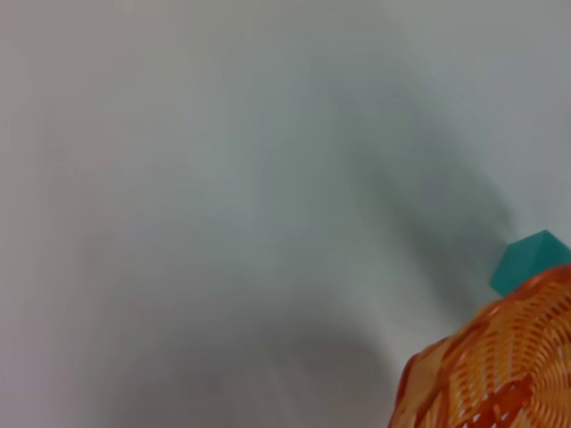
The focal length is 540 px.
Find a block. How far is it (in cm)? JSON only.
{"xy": [530, 260], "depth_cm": 32.2}
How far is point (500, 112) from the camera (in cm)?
35.5
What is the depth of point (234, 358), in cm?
29.9
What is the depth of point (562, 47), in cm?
37.2
